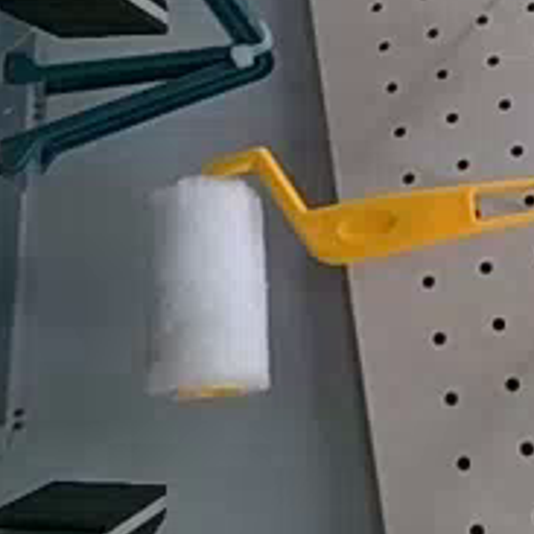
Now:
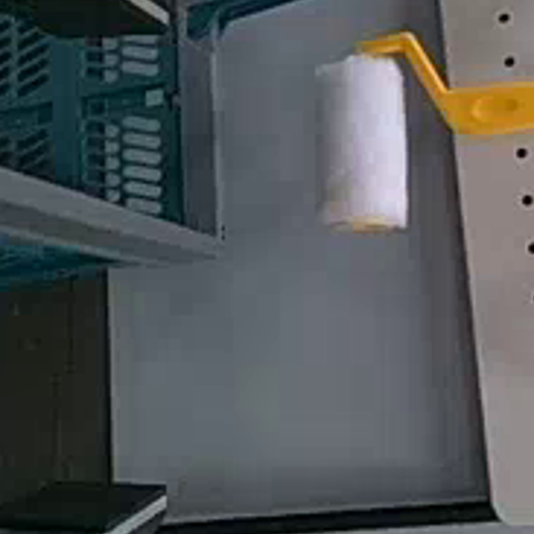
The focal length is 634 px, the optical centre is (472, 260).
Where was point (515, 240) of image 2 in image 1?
[426, 391]
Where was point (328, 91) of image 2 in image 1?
[159, 221]
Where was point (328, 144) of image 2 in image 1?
[154, 290]
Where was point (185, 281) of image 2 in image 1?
[27, 477]
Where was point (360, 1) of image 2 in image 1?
[246, 130]
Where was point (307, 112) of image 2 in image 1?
hidden
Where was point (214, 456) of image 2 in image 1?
out of view
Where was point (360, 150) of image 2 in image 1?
[194, 293]
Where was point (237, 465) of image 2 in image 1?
out of view
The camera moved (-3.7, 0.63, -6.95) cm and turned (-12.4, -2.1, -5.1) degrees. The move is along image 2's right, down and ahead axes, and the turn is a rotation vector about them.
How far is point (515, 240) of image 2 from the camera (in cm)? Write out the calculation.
Same point in image 1: (426, 391)
Lens distortion: small
With the camera's turn undone = (426, 391) rotated by (12.4, 2.1, 5.1) degrees = (445, 249)
Parallax in x = 445 - 515 = -70 px
Pixels from centre = 445 - 472 = -27 px
Depth = (focal length × move right - pixels from centre × move ahead) / parallax = (634 × (-3.7) - (-27) × (-6.95)) / (-70) = (-2345.8 - 187.65) / (-70) = -2533.45 / (-70) = 36.2 cm
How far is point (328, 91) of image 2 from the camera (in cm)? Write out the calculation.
Same point in image 1: (159, 221)
Lens distortion: small
With the camera's turn undone = (159, 221) rotated by (12.4, 2.1, 5.1) degrees = (186, 53)
Parallax in x = 186 - 328 = -142 px
Pixels from centre = 186 - 472 = -286 px
Depth = (focal length × move right - pixels from centre × move ahead) / parallax = (634 × (-3.7) - (-286) × (-6.95)) / (-142) = (-2345.8 - 1987.7) / (-142) = -4333.5 / (-142) = 30.5 cm
